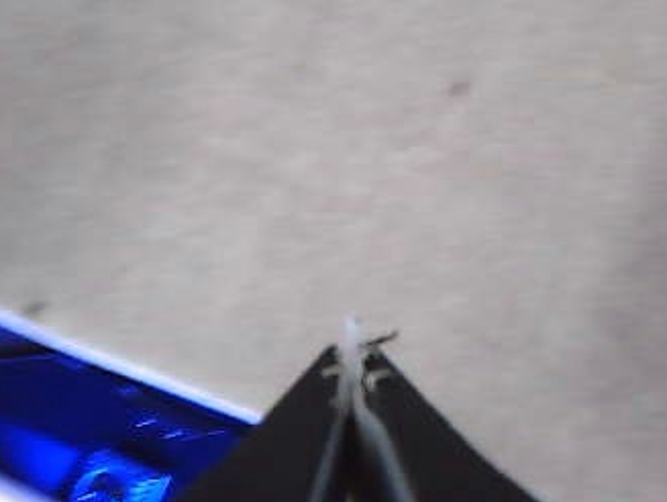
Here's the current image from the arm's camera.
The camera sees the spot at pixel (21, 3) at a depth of 34 cm.
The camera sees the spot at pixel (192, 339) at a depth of 31 cm.
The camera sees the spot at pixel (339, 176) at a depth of 32 cm.
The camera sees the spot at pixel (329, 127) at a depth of 32 cm.
